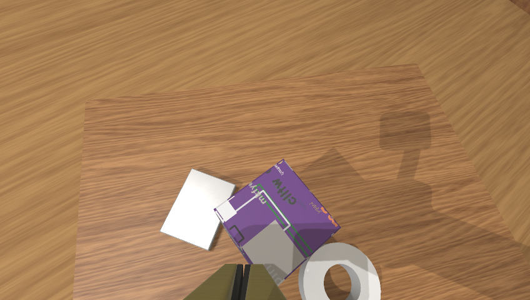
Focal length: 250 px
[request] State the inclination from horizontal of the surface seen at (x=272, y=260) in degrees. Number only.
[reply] 0
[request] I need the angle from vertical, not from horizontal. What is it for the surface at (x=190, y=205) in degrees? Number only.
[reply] 90
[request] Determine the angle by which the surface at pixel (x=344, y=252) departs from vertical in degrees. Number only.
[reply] 90
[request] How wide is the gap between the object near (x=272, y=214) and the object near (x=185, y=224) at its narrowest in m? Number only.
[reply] 0.006
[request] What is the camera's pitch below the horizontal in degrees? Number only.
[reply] 66
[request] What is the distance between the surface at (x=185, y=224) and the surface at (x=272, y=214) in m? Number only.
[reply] 0.122
